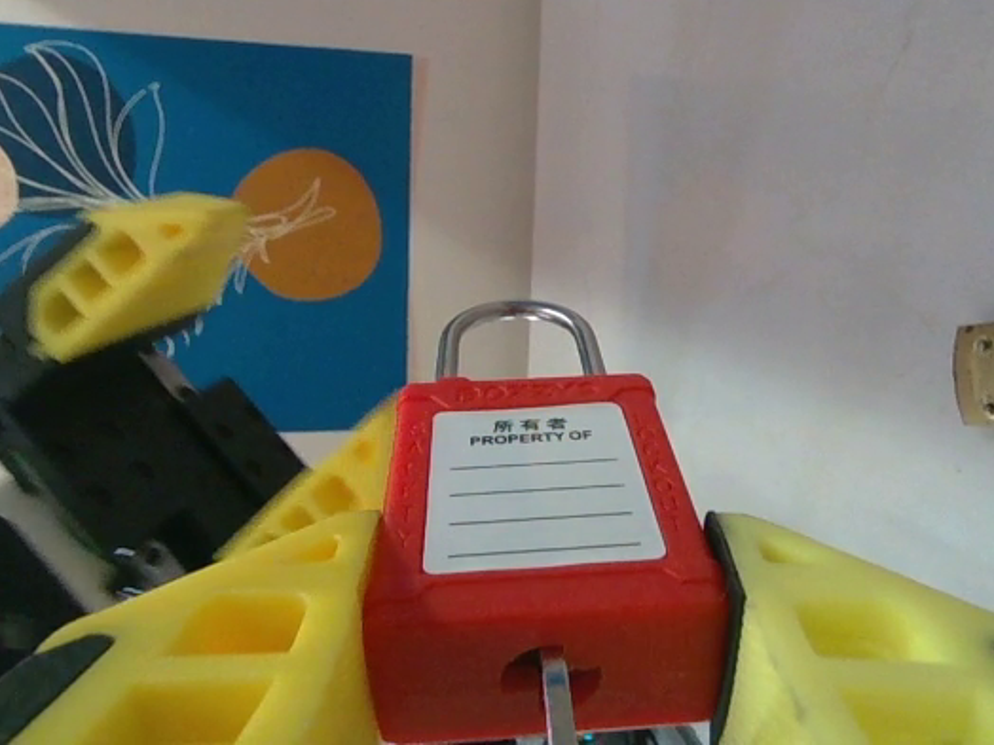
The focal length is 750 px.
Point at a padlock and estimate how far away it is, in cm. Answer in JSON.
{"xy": [539, 541], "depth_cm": 8.2}
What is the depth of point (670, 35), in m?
0.453
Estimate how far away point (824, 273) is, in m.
0.302
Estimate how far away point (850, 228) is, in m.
0.286
